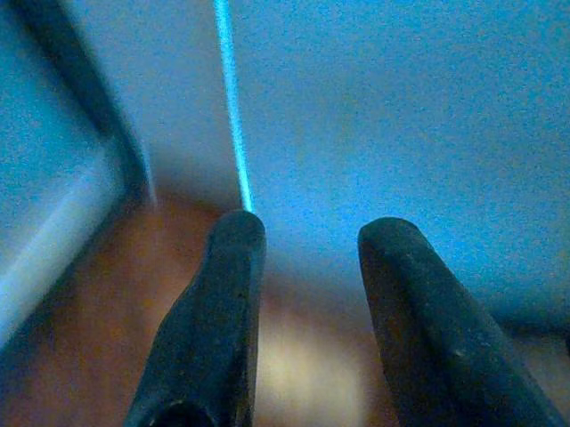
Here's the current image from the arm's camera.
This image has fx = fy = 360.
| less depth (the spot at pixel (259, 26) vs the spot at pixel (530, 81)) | spot at pixel (530, 81) |
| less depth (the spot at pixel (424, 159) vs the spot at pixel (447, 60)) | spot at pixel (447, 60) |
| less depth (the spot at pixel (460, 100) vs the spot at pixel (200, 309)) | spot at pixel (200, 309) |
